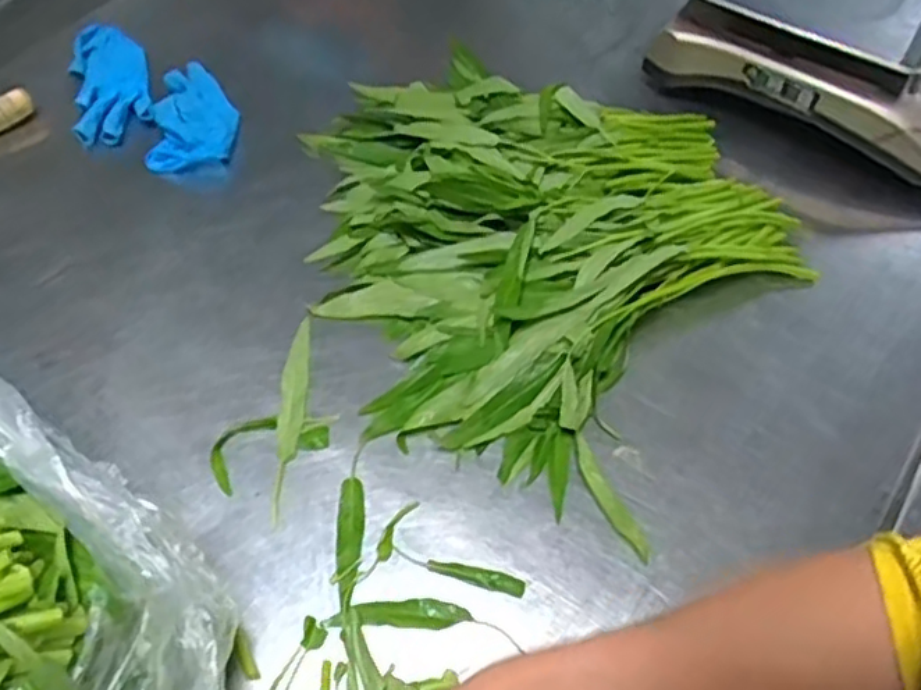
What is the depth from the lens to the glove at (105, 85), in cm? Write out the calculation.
Opposite edges: (105, 24), (114, 145)
Physical span parallel to the image plane ≈ 12.8 cm
Span in the image = √((114 − 105)² + (145 − 24)²) = 121 px
Focal length ≈ 810 px
Depth = focal length × physical span / span in the image = 810 × 12.8 / 121 = 85.7 cm
